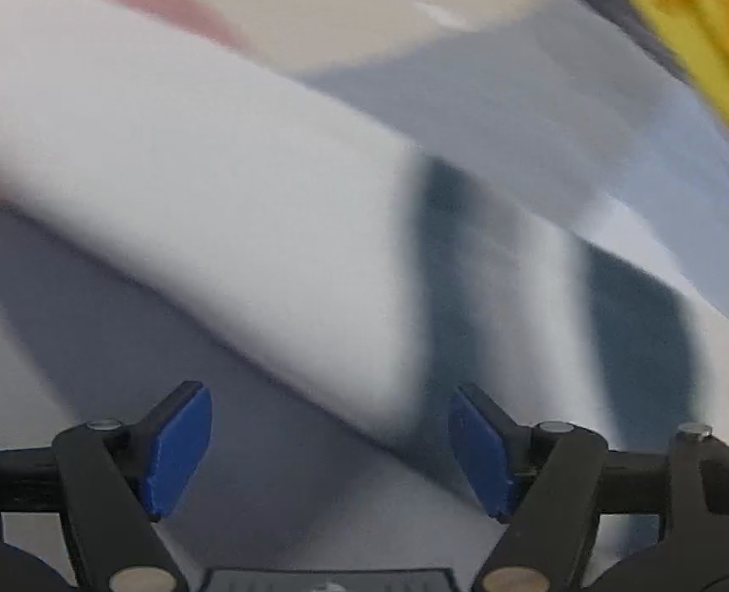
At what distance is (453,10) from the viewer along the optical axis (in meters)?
0.485

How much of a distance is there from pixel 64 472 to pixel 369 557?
5.33 inches

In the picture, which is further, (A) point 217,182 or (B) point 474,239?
(B) point 474,239

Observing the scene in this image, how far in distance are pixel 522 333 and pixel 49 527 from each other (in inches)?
7.58

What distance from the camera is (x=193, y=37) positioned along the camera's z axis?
272 millimetres

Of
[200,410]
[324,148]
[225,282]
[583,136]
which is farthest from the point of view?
[583,136]

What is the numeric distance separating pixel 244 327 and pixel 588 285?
0.183m

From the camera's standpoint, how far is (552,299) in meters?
0.287

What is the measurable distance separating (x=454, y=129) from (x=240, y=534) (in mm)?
272

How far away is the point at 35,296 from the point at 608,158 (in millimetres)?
415

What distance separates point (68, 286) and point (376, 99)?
8.49 inches

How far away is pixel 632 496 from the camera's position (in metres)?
0.090

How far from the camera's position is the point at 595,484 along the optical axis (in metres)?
0.084

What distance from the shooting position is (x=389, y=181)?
27.7 cm

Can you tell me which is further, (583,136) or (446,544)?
(583,136)

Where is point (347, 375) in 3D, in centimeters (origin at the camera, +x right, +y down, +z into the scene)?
(-0.5, 2.6, 21.0)

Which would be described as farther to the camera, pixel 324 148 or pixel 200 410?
pixel 324 148

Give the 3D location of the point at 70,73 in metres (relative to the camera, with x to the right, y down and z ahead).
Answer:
(-0.119, -0.089, 0.225)

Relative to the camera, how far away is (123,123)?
0.224m

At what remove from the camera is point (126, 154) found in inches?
8.52

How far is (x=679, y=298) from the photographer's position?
0.342 meters

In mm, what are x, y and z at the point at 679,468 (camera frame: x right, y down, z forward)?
(48, 27, 85)

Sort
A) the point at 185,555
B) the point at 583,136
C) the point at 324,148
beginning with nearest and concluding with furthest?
the point at 185,555, the point at 324,148, the point at 583,136
